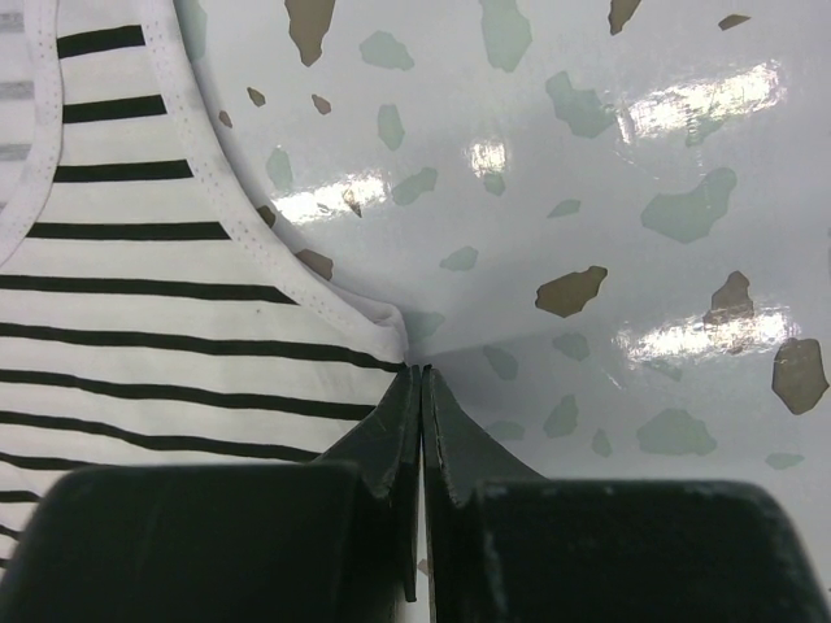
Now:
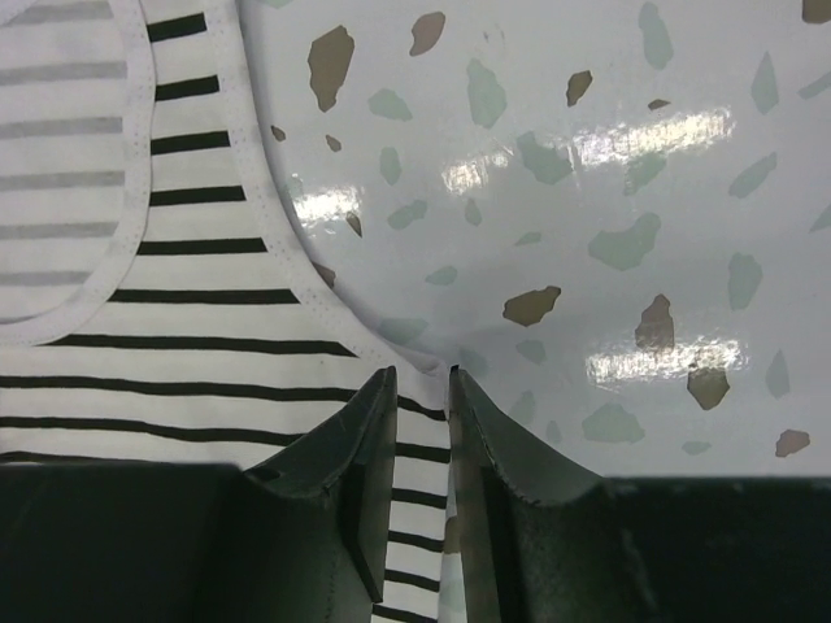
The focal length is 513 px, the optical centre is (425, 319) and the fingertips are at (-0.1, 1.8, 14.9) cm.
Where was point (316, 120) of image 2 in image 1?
[299, 76]
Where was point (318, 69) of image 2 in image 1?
[298, 13]
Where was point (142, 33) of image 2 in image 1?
out of view
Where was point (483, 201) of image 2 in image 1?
[506, 165]
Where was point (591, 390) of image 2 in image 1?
[648, 392]
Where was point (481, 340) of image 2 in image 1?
[509, 336]
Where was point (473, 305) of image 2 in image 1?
[498, 294]
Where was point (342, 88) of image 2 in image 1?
[327, 35]
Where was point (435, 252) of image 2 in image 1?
[450, 230]
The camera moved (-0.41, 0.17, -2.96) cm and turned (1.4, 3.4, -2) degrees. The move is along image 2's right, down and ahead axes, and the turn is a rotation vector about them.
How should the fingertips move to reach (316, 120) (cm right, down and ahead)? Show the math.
Same point in image 1: (299, 76)
Lens distortion: small
Corrected for the turn = (299, 76) rotated by (-1.4, -3.4, 2) degrees = (276, 83)
Parallax in x = 276 − 316 = -40 px
Pixels from centre = 276 − 425 = -149 px
Depth = (focal length × move right − pixels from centre × move ahead) ÷ parallax = (513 × (-0.41) − (-149) × (-2.96)) ÷ (-40) = (-210.33 − 441.04) ÷ (-40) = -651.37 ÷ (-40) = 16.3 cm
Right of the camera = (x − centre x) × depth ÷ focal length = (316 − 425) × 16.3 ÷ 513 = -3.5 cm
Down from the camera = (y − centre y) × depth ÷ focal length = (120 − 319) × 16.3 ÷ 513 = -6.3 cm
From the fingertips = (right, down, depth) − fingertips = (-3.5, -6.3, 16.3) − (-0.1, 1.8, 14.9) = (-3.4, -8.1, 1.4) cm
Between the fingers? no
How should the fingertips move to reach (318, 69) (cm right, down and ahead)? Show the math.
Same point in image 1: (298, 13)
Lens distortion: small
Corrected for the turn = (298, 13) rotated by (-1.4, -3.4, 2) degrees = (278, 20)
Parallax in y = 20 − 69 = -49 px
Pixels from centre = 20 − 319 = -299 px
Depth = (focal length × move down − pixels from centre × move ahead) ÷ parallax = (513 × 0.17 − (-299) × (-2.96)) ÷ (-49) = (87.21 − 885.04) ÷ (-49) = -797.83 ÷ (-49) = 16.3 cm
Right of the camera = (x − centre x) × depth ÷ focal length = (318 − 425) × 16.3 ÷ 513 = -3.4 cm
Down from the camera = (y − centre y) × depth ÷ focal length = (69 − 319) × 16.3 ÷ 513 = -7.9 cm
From the fingertips = (right, down, depth) − fingertips = (-3.4, -7.9, 16.3) − (-0.1, 1.8, 14.9) = (-3.3, -9.7, 1.4) cm
Between the fingers? no
